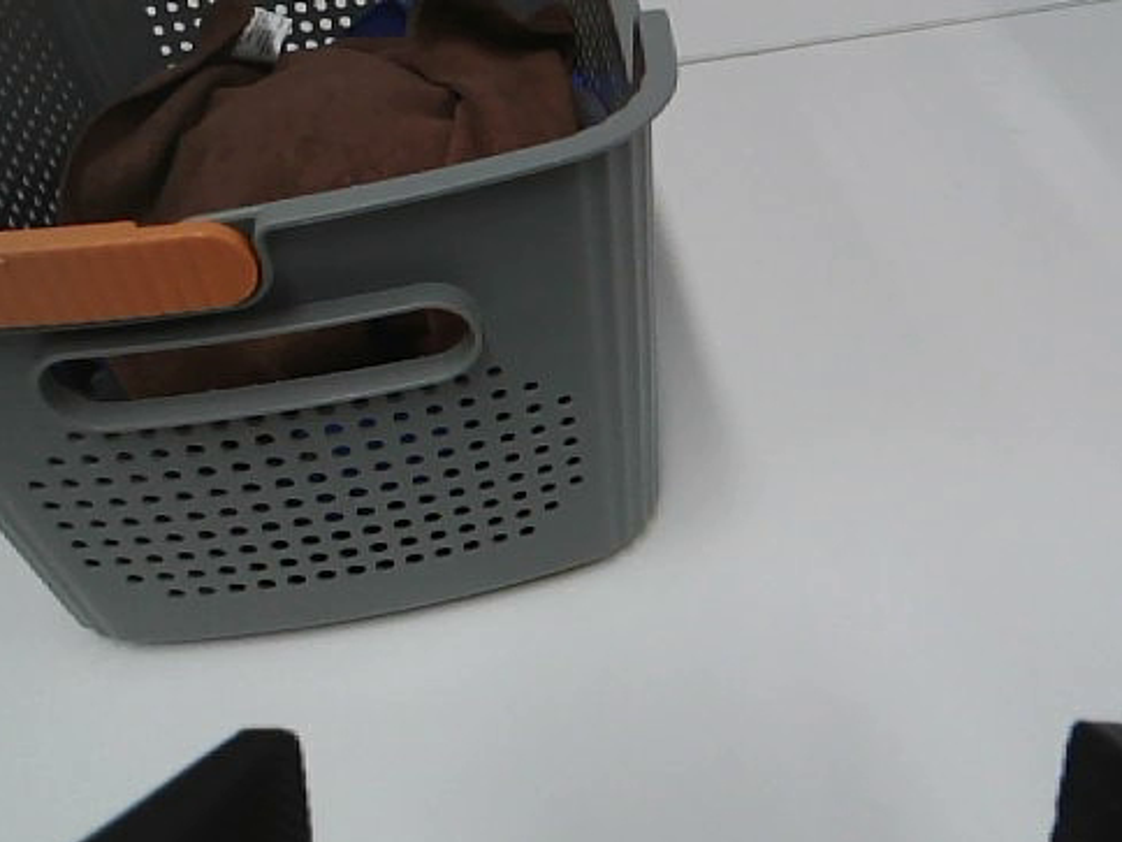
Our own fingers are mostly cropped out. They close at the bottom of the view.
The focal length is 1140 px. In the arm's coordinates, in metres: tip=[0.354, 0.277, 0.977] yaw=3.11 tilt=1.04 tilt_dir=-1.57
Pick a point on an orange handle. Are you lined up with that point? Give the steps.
Orange handle: at (91, 272)
Going straight down, the gripper lands: below the image
Gap right in the image ≈ -0.144 m
Gap up in the image ≈ 0.169 m
Image right, in the arm's axes = (cos(yaw), sin(yaw)) = (cos(3.11), sin(3.11)) = (-1.000, 0.032)
Image up, in the arm's axes = (-sin(yaw), cos(yaw)) = (-0.032, -1.000)
Move = gap right * image right + gap up * image up = -0.144 * (-1.000, 0.032) + 0.169 * (-0.032, -1.000) = (0.139, -0.174) m
New position = tip + move = (0.354, 0.277) + (0.139, -0.174) = (0.493, 0.103) m
Distance to move = sqrt(0.139^2 + (-0.174)^2) = 0.223 m
Lined up (within 0.02 m)? 0.223 >= 0.02, so no
